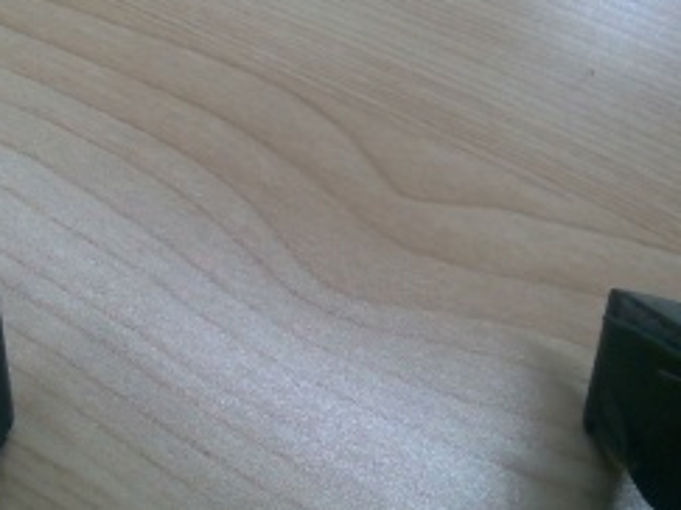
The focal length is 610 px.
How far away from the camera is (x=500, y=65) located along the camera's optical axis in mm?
141

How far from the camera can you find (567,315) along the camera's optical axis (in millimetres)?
113

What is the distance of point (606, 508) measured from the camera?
99 mm

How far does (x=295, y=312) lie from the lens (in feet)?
0.349

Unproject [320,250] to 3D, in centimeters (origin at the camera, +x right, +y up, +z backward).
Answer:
(-0.4, 0.1, -11.3)

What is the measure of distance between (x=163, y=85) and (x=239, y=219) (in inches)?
1.47

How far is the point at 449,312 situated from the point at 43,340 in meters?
0.071

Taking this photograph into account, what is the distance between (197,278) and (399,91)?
61 mm

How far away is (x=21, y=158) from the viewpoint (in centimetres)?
11.4

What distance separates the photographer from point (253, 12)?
0.461ft

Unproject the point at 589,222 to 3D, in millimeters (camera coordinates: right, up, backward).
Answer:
(46, 6, -124)

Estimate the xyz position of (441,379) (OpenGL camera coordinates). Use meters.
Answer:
(0.016, -0.021, -0.104)

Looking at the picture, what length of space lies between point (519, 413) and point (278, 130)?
0.069 m

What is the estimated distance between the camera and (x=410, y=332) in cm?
10.8

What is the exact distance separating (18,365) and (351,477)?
2.28 inches

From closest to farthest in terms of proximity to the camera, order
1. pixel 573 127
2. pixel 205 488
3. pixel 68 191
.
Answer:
pixel 205 488, pixel 68 191, pixel 573 127

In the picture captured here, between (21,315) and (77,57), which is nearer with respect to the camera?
(21,315)

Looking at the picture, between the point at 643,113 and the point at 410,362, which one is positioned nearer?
the point at 410,362

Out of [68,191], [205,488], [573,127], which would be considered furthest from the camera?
[573,127]

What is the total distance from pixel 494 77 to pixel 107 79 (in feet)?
0.273

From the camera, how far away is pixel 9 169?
0.112 metres

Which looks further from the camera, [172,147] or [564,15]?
[564,15]

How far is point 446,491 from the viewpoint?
0.315 ft
